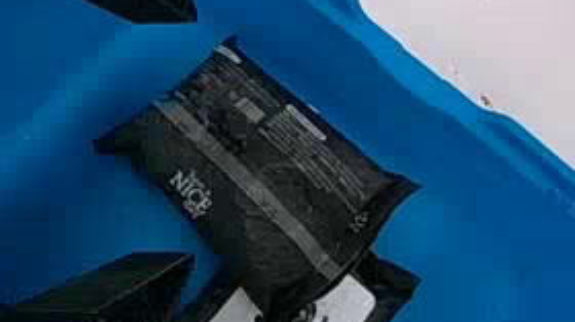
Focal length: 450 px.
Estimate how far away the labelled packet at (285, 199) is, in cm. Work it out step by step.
Physical size ≈ 11.4 cm
Endpoints: (180, 84), (349, 269)
Apparent size = sqrt((349 - 180)^2 + (269 - 84)^2) = 251 px
Depth = focal length * physical size / apparent size = 450 * 11.4 / 251 = 20.4 cm
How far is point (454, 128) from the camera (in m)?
0.210
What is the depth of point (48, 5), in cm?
18.9
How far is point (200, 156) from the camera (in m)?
0.197
